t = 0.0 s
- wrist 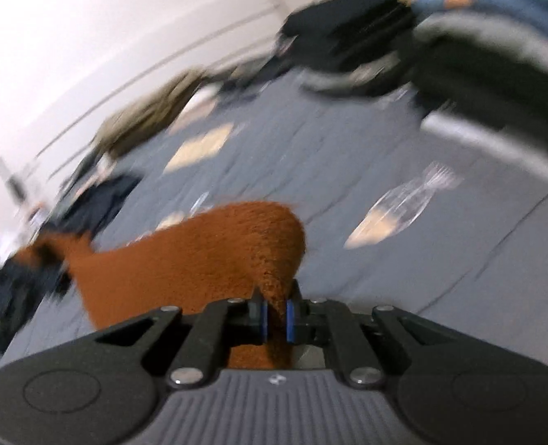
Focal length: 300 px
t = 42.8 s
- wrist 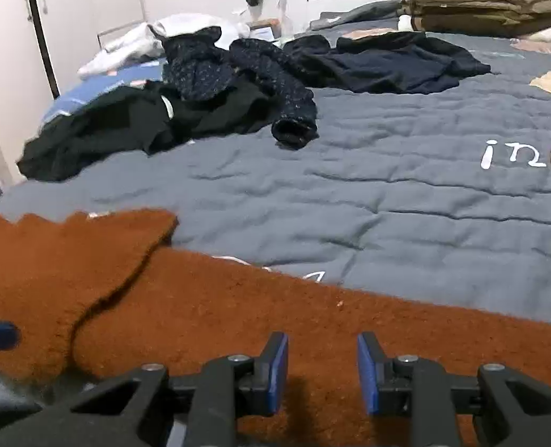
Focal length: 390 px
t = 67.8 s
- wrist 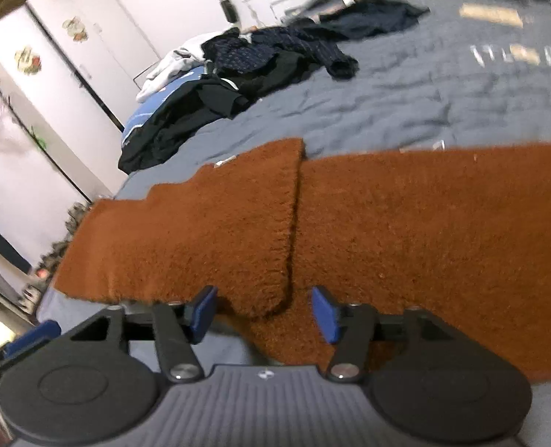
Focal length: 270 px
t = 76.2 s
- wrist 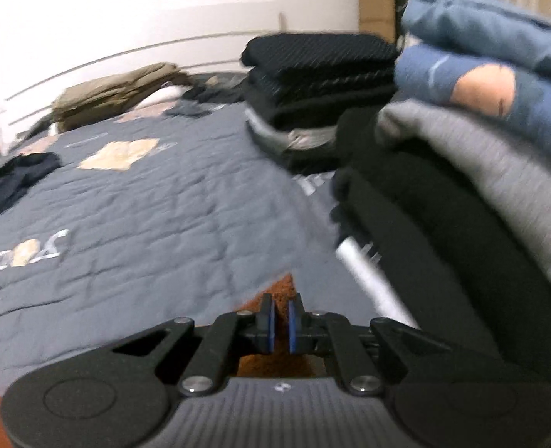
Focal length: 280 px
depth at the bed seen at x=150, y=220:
327mm
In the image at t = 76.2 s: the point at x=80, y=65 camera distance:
1091mm
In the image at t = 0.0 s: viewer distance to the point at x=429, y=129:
375mm
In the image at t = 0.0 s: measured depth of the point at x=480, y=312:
173mm
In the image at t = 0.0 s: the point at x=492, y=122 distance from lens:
265mm
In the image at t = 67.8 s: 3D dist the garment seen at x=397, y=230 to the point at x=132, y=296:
205mm
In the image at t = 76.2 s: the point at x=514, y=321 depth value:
93mm
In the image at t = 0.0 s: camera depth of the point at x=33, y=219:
1482mm
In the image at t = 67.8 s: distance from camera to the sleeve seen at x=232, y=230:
213mm
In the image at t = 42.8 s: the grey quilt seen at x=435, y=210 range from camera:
305mm
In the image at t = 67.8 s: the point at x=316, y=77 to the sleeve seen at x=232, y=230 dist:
336mm
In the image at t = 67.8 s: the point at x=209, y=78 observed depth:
513mm
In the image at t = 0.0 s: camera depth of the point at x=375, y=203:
315mm
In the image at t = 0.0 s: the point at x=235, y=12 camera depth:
1396mm
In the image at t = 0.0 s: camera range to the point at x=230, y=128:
812mm
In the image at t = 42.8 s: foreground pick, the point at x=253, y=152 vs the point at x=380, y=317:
the point at x=380, y=317
